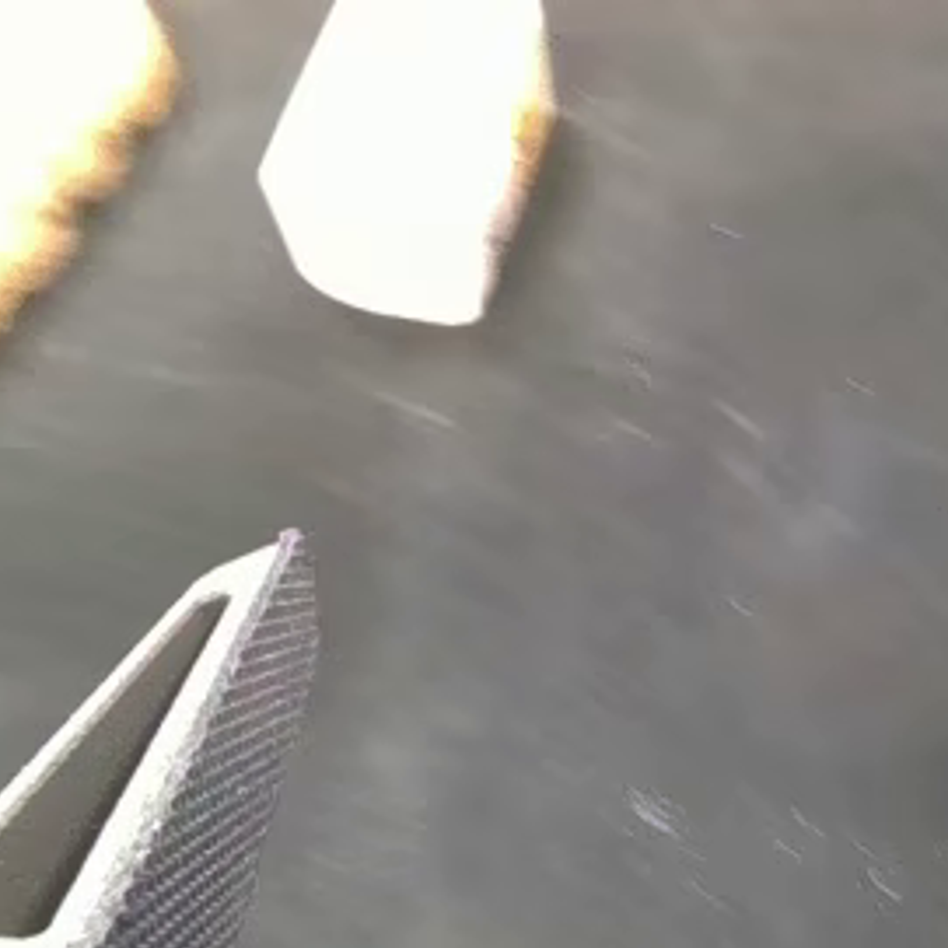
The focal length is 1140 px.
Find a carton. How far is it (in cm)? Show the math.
Pixel: (414, 148)
Endpoints: (289, 102), (534, 184)
Size in the image = √((534 - 289)² + (184 - 102)²) = 258 px
True size ≈ 6.7 cm
Depth = focal length × true size / size in the image = 1140 × 6.7 / 258 = 29.6 cm
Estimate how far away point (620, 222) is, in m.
0.31
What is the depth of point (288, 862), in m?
0.26
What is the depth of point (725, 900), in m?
0.25
